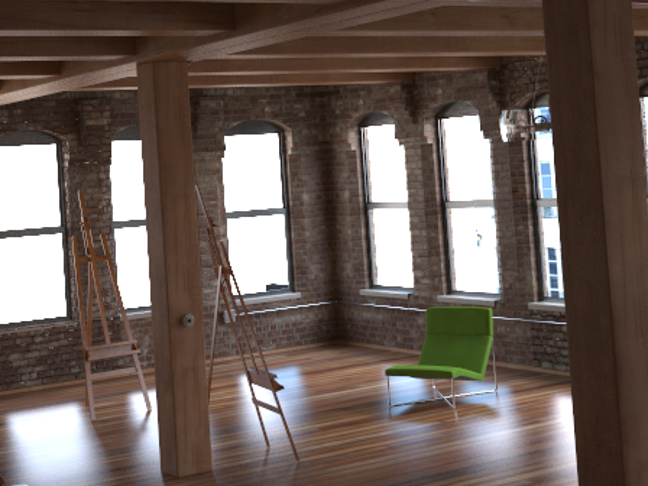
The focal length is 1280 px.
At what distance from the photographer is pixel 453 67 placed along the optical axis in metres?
12.9

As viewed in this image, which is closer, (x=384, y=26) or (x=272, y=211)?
(x=384, y=26)

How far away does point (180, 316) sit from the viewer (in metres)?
9.59

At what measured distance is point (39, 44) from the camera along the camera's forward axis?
893cm

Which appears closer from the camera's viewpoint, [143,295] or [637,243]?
[637,243]

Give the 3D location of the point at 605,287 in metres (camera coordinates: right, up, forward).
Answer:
(1.26, -0.19, 5.88)

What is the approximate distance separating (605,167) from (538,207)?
24.7ft

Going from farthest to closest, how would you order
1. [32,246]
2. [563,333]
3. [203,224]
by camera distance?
[203,224], [32,246], [563,333]

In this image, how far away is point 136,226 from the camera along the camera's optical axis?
48.7 ft

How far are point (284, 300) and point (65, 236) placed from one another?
115 inches

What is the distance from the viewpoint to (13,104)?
45.2 ft

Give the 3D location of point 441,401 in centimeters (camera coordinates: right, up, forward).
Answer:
(107, -144, 1201)

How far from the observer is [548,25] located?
5.99m

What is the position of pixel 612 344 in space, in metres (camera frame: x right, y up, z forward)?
(1.29, -0.45, 5.88)

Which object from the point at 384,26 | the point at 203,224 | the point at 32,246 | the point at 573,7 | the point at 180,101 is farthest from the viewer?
the point at 203,224

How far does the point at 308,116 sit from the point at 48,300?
3991 mm

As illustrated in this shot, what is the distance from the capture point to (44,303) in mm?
14244

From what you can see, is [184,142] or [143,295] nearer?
[184,142]

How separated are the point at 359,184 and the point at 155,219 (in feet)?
21.1

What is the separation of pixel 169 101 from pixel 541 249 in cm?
524

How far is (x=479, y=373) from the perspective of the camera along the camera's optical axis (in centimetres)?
1201

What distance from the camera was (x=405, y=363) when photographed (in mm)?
14327

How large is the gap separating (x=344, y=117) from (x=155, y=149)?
6.42m
